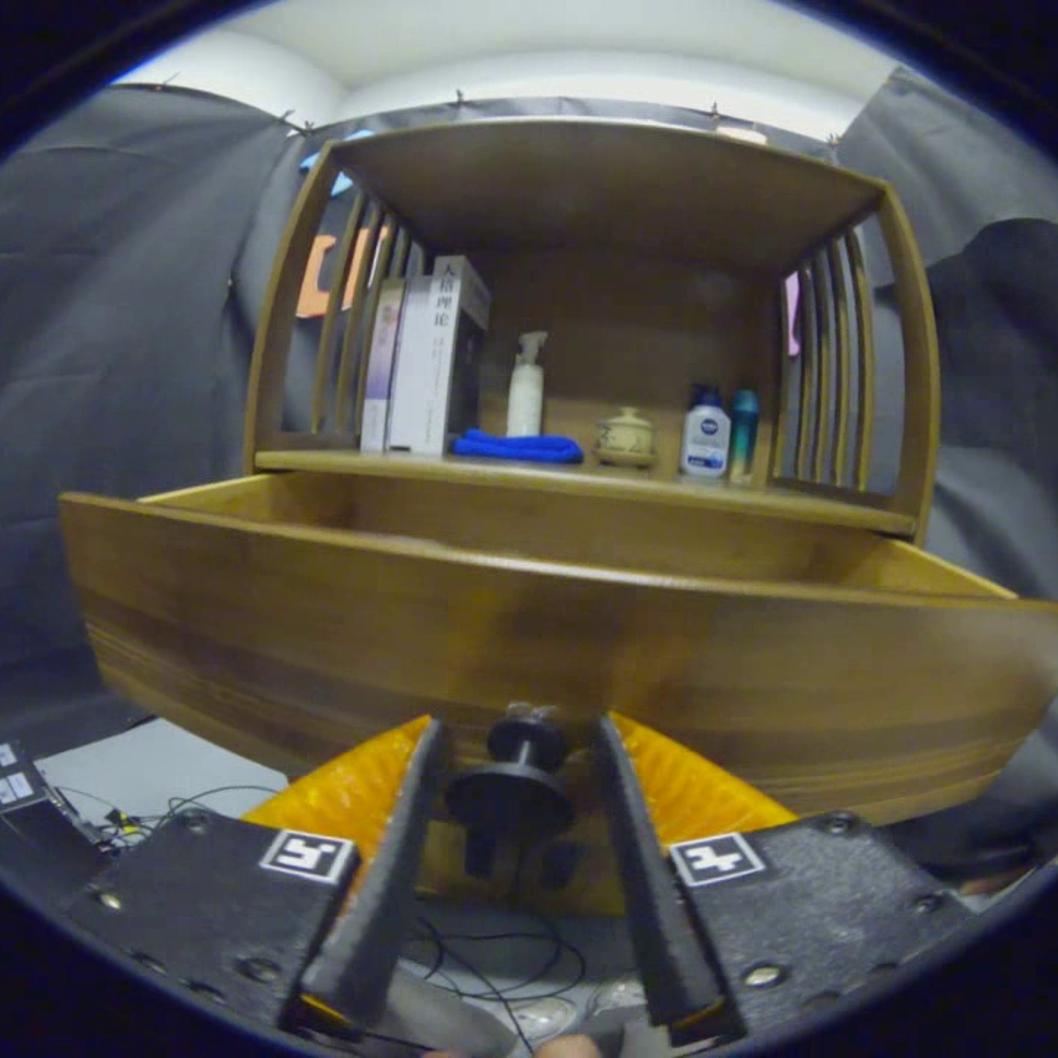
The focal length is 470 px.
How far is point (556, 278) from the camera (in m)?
0.597
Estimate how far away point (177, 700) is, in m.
0.174
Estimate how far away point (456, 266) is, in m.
0.453
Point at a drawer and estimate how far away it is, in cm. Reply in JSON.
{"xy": [578, 647], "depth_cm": 13.6}
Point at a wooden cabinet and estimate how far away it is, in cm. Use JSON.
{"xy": [606, 193], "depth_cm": 39.6}
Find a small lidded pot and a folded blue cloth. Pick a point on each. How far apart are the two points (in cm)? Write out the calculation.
Small lidded pot: pixel (625, 437), depth ≈ 56.2 cm
Folded blue cloth: pixel (517, 445), depth ≈ 51.6 cm
Offset in the image plane ≈ 13.2 cm
Depth offset = 56.2 - 51.6 = 4.6 cm
Distance = √(offset in the image plane² + depth offset²) = √(13.2² + 4.6²) = 14.0 cm
